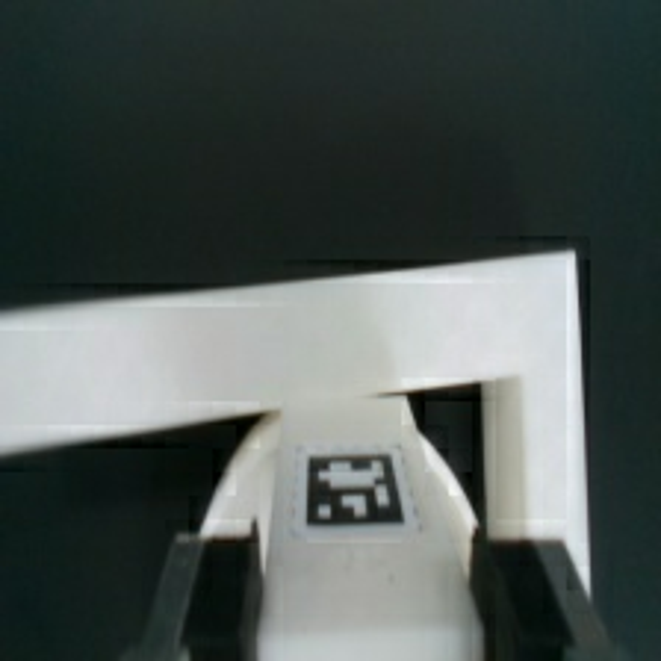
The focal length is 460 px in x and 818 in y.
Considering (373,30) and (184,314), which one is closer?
(184,314)

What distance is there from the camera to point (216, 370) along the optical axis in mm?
134

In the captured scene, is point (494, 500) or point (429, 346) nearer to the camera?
point (429, 346)

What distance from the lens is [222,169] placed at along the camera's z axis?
0.164m

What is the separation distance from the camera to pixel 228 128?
0.536 feet

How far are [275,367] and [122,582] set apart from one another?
75 mm

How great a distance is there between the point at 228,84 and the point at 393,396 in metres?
0.084

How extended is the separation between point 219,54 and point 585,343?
149 mm

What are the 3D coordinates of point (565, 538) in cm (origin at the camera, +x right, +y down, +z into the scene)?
(7.2, 3.8, 14.7)

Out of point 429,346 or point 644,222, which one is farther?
point 644,222

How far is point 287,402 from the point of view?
0.450 feet

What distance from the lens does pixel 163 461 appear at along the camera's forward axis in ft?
0.533

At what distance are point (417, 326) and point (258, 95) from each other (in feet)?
0.240

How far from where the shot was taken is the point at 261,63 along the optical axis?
16.4cm

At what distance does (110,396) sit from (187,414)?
21 mm

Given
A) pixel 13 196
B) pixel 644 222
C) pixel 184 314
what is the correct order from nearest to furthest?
1. pixel 184 314
2. pixel 13 196
3. pixel 644 222

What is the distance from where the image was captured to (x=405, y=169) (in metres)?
0.171

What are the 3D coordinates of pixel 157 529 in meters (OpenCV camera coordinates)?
(-0.062, 0.040, 0.163)

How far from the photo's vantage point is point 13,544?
157mm

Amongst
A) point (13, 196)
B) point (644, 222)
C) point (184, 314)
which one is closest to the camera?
point (184, 314)

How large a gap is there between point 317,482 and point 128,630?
103mm

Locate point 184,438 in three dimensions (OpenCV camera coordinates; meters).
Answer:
(-0.053, 0.022, 0.163)

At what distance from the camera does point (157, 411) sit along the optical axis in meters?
0.133
